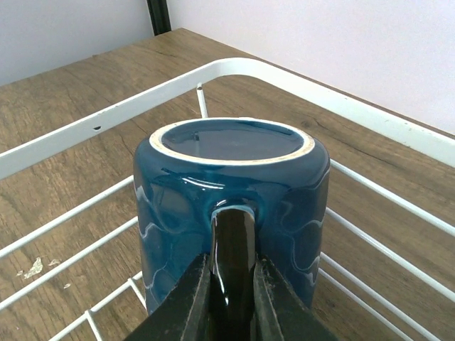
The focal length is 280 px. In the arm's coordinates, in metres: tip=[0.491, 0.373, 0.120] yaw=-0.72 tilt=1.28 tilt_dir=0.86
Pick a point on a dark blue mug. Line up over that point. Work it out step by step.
Dark blue mug: pixel (231, 190)
Where the gripper would land: (230, 270)
Error right in the image ≈ 0.001 m
Error up in the image ≈ 0.013 m
Image right, in the arm's axes = (cos(yaw), sin(yaw)) = (cos(-0.72), sin(-0.72)) = (0.752, -0.659)
Image up, in the arm's axes = (-sin(yaw), cos(yaw)) = (0.659, 0.752)
Move = error right · image right + error up · image up = 0.001 · (0.752, -0.659) + 0.013 · (0.659, 0.752) = (0.009, 0.009) m
New position = tip + move = (0.491, 0.373) + (0.009, 0.009) = (0.500, 0.382) m
Length of the move = √(0.009² + 0.009²) = 0.013 m
Lined up before moving (within 0.02 m)? 0.013 < 0.02, so yes
